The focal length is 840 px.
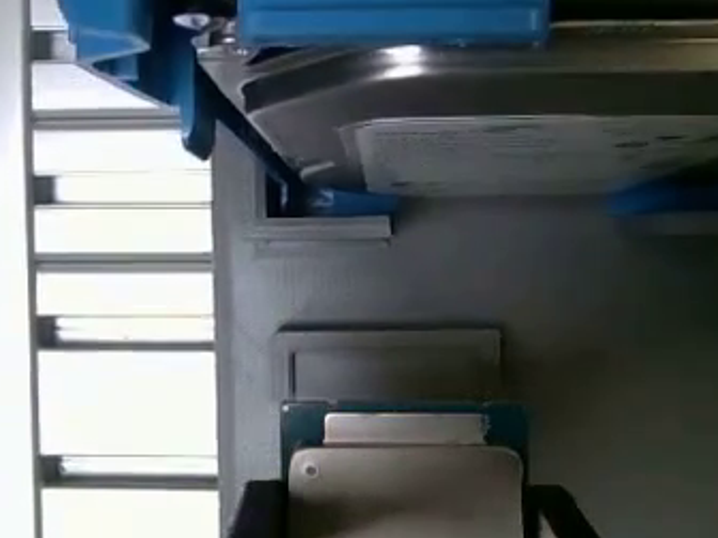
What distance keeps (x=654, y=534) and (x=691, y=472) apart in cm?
1.9

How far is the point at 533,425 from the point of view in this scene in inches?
8.81

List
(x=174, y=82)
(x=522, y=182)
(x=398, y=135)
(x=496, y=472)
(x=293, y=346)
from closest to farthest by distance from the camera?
(x=174, y=82) → (x=398, y=135) → (x=496, y=472) → (x=522, y=182) → (x=293, y=346)

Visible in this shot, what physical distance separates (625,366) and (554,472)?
3.4 centimetres

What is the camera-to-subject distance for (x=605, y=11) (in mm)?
73

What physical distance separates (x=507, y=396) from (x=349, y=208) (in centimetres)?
6.6

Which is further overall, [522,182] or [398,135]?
[522,182]

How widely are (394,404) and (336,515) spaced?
0.02m

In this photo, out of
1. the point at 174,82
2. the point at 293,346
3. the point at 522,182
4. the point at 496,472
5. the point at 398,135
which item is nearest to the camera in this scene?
the point at 174,82

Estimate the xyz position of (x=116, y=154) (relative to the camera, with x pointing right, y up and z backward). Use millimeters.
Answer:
(-67, 32, -230)

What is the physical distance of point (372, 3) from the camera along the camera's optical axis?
0.221ft

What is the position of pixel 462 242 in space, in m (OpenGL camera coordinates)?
(0.027, 0.007, -0.222)

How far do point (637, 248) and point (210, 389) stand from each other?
0.395 feet

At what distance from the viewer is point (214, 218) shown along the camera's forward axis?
0.22 meters

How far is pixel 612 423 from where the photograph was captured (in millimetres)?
223

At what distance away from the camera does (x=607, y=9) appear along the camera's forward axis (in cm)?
7.3

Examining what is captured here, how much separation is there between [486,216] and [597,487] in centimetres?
7.8

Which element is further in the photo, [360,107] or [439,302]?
[439,302]

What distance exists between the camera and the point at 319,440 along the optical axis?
0.15m

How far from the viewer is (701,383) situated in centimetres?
22.2

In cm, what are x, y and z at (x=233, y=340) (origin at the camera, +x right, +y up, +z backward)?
(-3.3, -1.9, -22.4)

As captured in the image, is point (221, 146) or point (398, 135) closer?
point (398, 135)

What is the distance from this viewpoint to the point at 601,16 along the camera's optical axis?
73 millimetres
